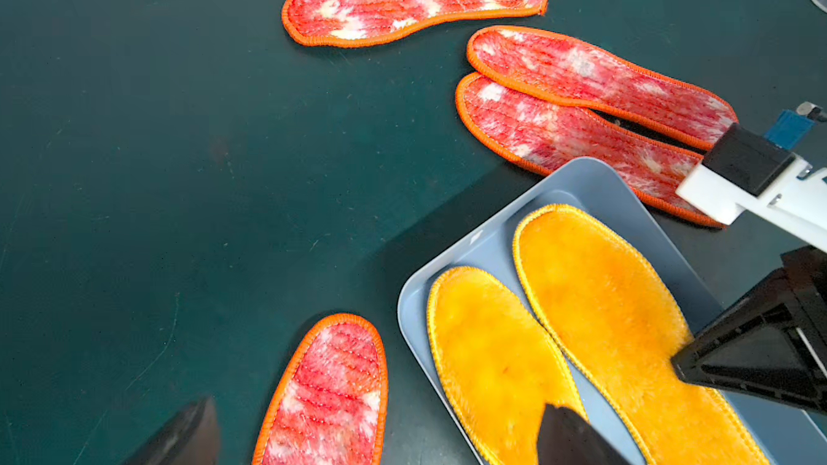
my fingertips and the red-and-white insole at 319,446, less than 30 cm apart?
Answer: Yes.
